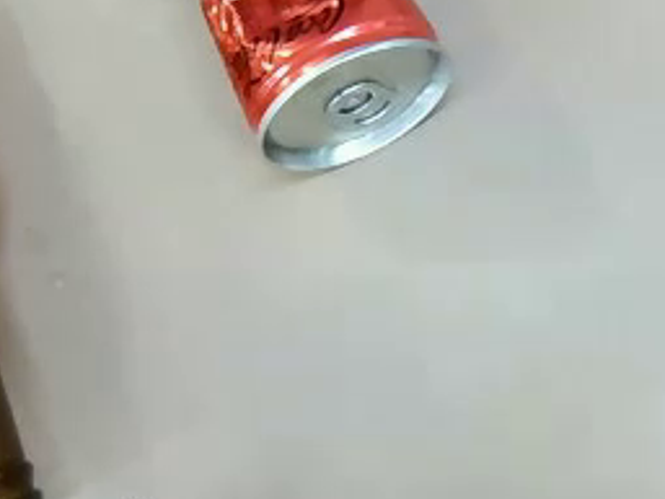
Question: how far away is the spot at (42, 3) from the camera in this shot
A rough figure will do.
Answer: 278 mm

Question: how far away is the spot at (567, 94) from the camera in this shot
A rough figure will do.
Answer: 246 mm

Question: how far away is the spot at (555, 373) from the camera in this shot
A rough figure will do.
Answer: 234 mm

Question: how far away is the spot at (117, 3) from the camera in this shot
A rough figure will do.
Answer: 273 mm

